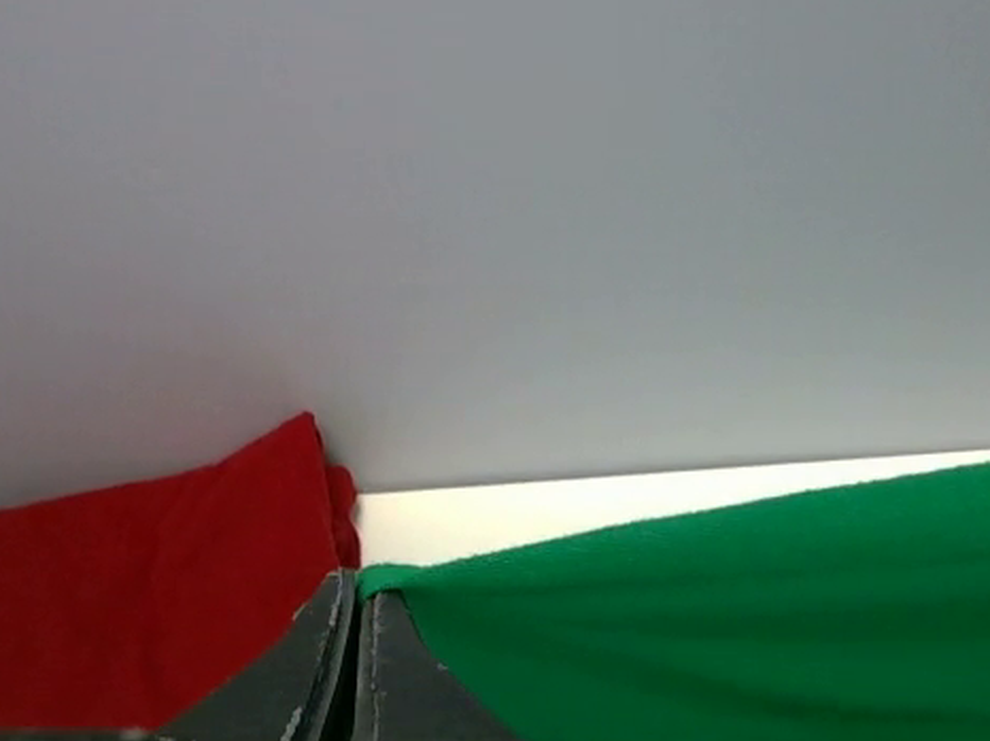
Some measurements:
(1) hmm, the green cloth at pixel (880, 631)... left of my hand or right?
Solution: right
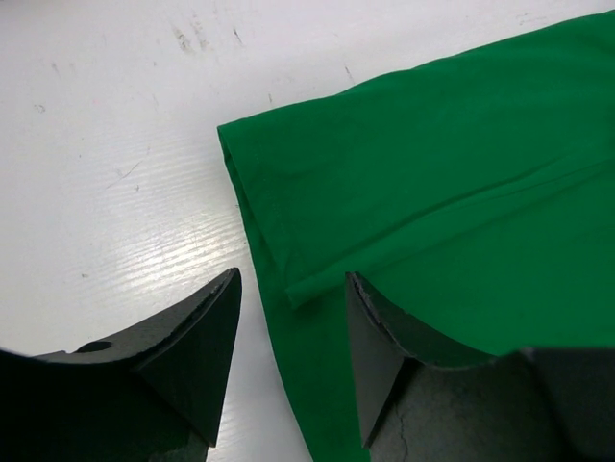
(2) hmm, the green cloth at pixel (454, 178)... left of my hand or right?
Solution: right
